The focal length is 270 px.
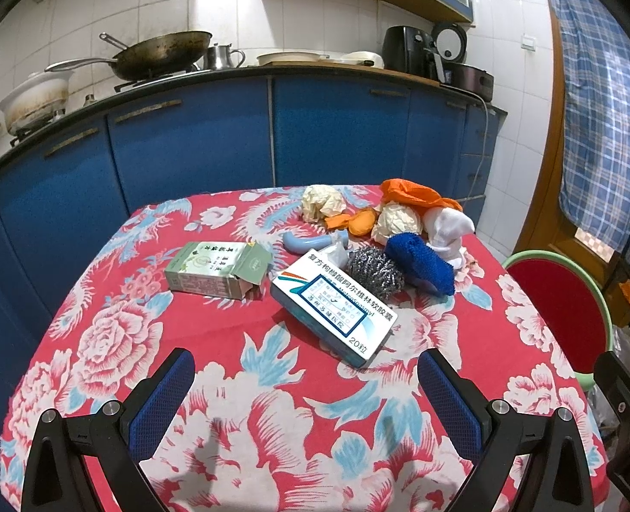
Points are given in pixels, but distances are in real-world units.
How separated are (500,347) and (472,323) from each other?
36mm

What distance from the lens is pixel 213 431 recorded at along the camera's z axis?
13.6 cm

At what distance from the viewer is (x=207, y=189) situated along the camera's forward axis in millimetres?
594

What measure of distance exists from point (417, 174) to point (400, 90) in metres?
0.34

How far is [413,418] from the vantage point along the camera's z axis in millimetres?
145

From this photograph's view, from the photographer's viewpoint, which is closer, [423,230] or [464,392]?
[464,392]

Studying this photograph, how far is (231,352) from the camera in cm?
19.2

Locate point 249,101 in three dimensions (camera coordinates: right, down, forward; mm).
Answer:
(-149, -362, 530)

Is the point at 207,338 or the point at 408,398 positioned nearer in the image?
the point at 408,398

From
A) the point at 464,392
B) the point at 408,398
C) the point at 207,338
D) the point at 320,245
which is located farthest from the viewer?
the point at 320,245

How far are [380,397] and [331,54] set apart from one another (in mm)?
1333

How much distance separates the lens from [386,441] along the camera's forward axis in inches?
5.23

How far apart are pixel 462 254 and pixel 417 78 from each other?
72.7 cm

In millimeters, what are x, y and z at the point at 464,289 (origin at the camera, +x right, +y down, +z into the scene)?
(157, 32, 245)

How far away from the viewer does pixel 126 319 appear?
21.2 centimetres

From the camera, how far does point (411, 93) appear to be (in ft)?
2.34

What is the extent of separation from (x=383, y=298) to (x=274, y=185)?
54.2 cm

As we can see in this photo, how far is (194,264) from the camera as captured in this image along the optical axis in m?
0.24

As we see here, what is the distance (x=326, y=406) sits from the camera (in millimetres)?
156

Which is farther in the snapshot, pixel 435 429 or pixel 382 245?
pixel 382 245

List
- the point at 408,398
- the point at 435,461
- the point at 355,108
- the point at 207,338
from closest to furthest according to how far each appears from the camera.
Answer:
the point at 435,461, the point at 408,398, the point at 207,338, the point at 355,108

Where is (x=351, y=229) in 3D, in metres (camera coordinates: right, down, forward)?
(0.043, -0.032, 0.314)

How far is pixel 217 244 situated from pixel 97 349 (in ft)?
0.56
